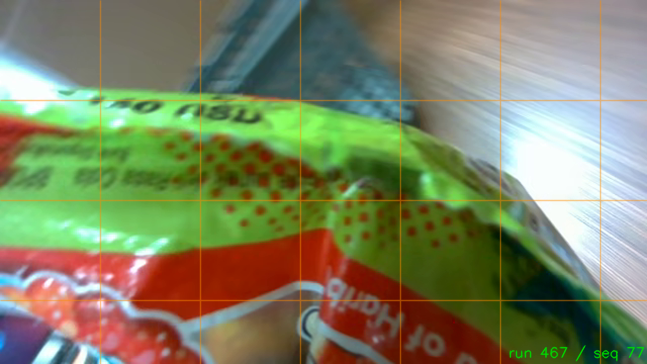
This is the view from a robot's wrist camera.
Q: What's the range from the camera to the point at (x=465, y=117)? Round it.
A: about 18 inches
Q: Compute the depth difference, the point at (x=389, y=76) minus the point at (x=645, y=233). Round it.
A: about 6 inches
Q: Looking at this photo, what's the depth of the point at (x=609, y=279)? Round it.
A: about 11 inches
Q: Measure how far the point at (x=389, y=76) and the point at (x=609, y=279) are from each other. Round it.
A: about 13 inches
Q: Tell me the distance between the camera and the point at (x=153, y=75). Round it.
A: about 33 inches
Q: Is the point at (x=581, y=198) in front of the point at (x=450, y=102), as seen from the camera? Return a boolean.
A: true
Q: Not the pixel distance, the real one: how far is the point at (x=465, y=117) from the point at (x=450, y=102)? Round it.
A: about 2 inches
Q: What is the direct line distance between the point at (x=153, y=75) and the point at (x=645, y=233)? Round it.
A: about 38 inches
